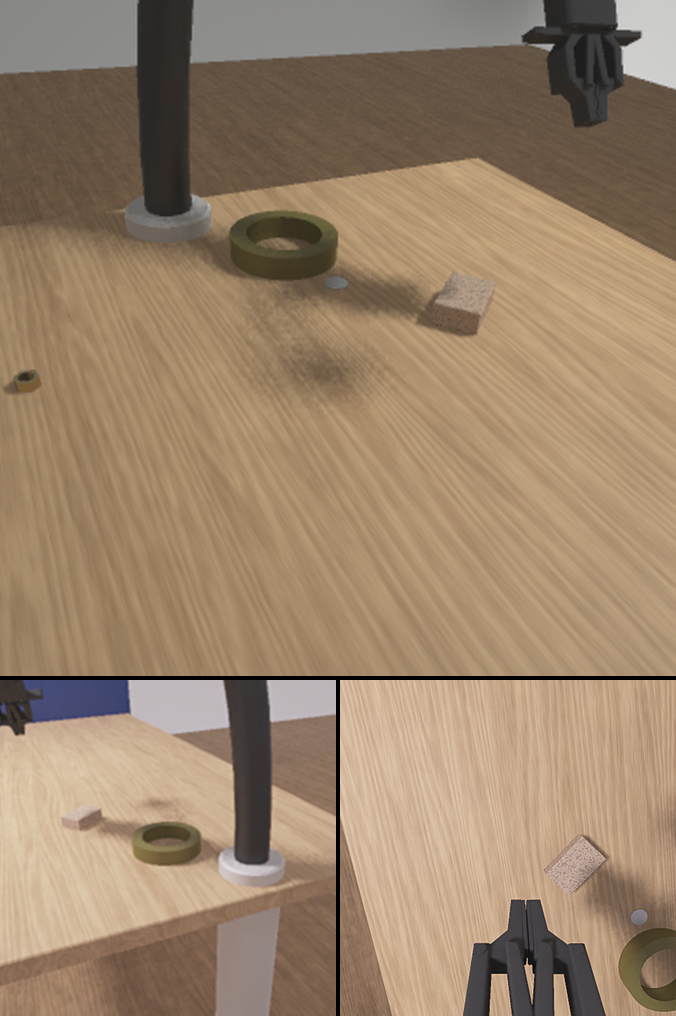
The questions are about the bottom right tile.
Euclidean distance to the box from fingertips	167 mm
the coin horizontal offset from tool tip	169 mm right
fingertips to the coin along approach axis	100 mm
